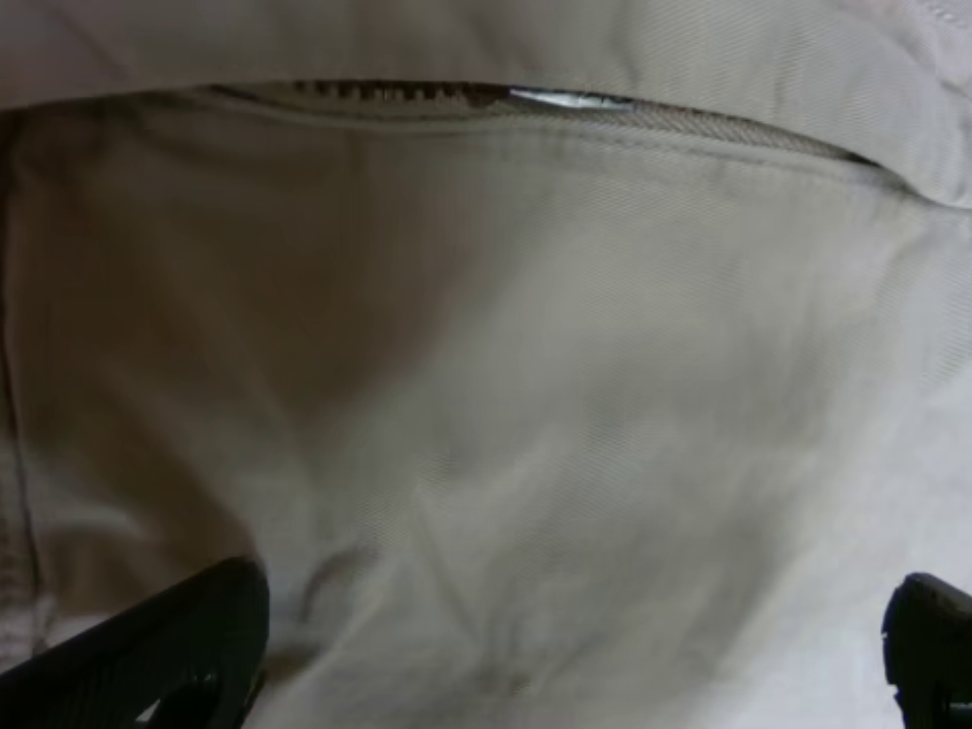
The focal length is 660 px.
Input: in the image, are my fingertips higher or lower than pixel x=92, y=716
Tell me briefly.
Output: The fingertips are higher in the image.
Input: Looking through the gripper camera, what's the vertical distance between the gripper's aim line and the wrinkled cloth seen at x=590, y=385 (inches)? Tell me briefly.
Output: Estimate: 0.7 inches up.
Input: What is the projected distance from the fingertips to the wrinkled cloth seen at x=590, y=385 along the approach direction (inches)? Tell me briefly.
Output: 1.3 inches from the fingertips.
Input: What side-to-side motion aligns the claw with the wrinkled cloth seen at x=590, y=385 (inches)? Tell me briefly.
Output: 0.1 inches to the right, approximately.
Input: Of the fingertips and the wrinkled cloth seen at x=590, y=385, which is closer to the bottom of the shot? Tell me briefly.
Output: The fingertips are closer to the bottom edge than the wrinkled cloth seen at x=590, y=385.
